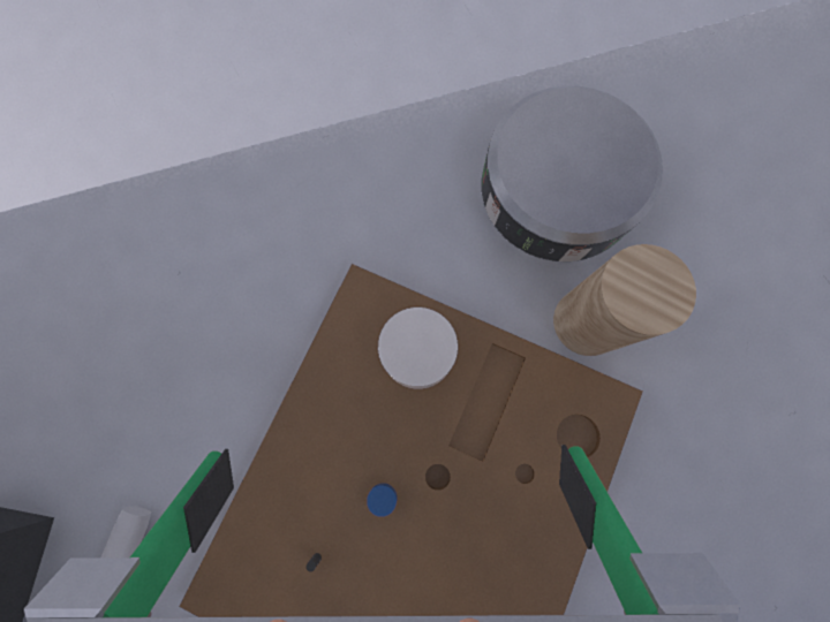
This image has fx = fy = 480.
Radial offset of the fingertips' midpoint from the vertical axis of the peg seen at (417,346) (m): 0.046 m
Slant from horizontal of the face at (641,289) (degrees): 0 degrees
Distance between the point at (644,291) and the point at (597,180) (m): 0.071 m
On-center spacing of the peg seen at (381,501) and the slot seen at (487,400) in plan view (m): 0.067 m
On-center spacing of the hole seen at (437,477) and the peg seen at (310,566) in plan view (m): 0.065 m
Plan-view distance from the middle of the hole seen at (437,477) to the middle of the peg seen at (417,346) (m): 0.059 m
